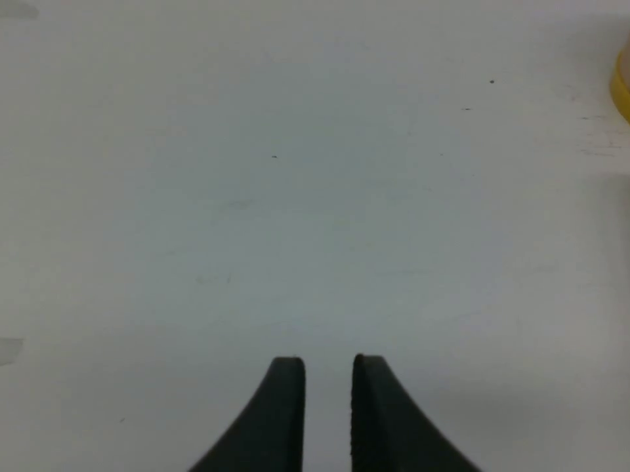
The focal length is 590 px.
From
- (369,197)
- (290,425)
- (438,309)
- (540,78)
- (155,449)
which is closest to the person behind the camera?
(290,425)

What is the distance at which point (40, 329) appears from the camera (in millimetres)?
267

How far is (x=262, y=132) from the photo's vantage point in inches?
15.04

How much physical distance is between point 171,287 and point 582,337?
193 millimetres

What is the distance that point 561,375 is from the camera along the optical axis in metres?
0.26

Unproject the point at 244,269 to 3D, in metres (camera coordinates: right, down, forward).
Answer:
(-0.035, 0.017, 0.297)

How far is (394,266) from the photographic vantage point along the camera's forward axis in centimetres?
30.1

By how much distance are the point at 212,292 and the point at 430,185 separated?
144 millimetres

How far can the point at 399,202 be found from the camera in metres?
0.34

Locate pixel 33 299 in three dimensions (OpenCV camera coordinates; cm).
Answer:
(-13.3, 3.0, 27.9)

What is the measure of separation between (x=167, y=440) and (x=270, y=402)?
15.7 cm

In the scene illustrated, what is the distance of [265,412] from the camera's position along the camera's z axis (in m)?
0.09

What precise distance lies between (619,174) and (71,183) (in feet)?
1.06

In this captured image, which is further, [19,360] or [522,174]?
[522,174]

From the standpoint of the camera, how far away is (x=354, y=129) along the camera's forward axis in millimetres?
386

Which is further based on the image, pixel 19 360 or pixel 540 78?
pixel 540 78

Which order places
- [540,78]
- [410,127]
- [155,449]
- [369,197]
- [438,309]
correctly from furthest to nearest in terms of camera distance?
1. [540,78]
2. [410,127]
3. [369,197]
4. [438,309]
5. [155,449]

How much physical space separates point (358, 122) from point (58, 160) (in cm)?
18.9

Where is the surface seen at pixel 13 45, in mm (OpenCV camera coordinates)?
(-230, -145, 452)

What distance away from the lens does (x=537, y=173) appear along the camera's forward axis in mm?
359

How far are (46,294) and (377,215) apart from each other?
174mm

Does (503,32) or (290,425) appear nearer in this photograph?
(290,425)

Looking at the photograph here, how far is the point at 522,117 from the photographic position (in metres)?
0.40
